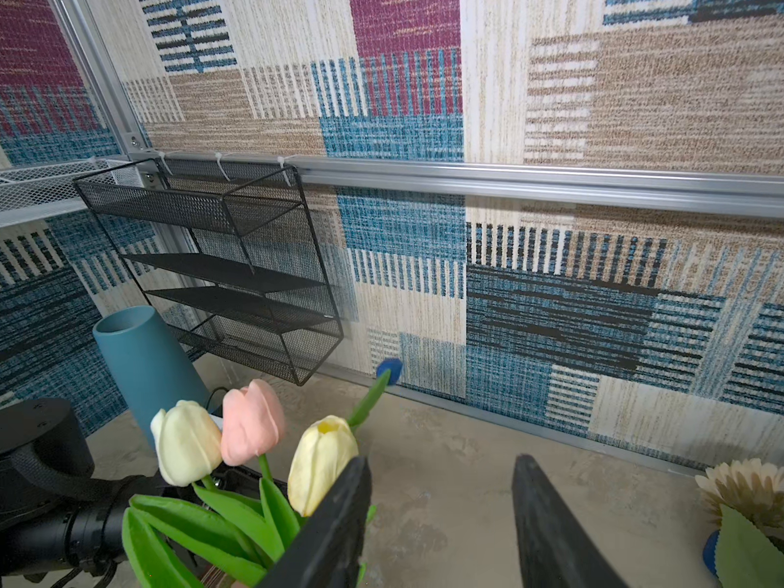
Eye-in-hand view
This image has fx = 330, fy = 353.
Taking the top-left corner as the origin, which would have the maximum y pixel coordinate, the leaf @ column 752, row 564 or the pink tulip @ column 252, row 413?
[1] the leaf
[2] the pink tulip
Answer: [1]
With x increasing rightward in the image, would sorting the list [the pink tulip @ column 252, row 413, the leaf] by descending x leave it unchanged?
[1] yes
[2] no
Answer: [2]
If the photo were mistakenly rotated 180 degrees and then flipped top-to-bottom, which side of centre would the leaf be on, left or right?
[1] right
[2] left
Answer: [2]
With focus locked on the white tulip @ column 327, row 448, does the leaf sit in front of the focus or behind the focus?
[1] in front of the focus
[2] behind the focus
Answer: [2]
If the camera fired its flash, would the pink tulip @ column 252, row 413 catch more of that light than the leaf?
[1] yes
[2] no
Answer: [1]
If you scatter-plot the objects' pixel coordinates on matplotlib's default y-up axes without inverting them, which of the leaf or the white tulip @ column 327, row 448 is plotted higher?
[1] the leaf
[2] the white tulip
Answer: [1]
